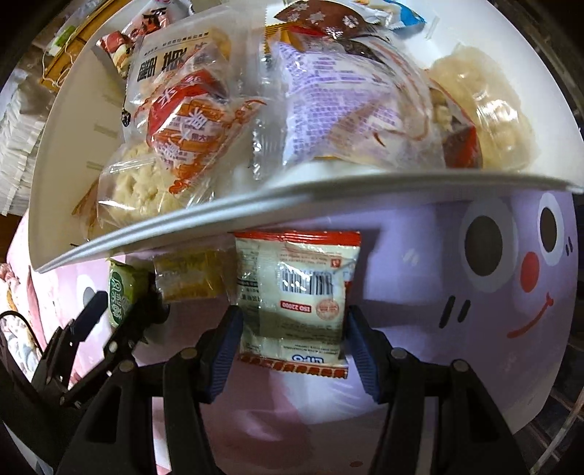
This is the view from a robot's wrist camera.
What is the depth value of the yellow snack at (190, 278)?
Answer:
0.118 m
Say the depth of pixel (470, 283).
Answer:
0.109 m
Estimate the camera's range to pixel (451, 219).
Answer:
0.110 m
